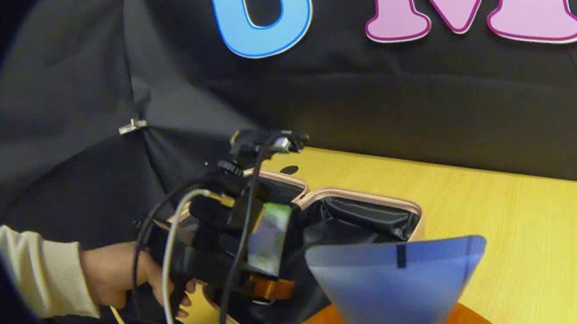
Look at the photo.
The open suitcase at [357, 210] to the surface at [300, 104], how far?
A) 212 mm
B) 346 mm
B)
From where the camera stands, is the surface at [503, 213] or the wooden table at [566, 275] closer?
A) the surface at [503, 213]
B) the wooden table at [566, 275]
B)
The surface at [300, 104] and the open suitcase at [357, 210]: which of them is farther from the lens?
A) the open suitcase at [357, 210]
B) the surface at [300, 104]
B)
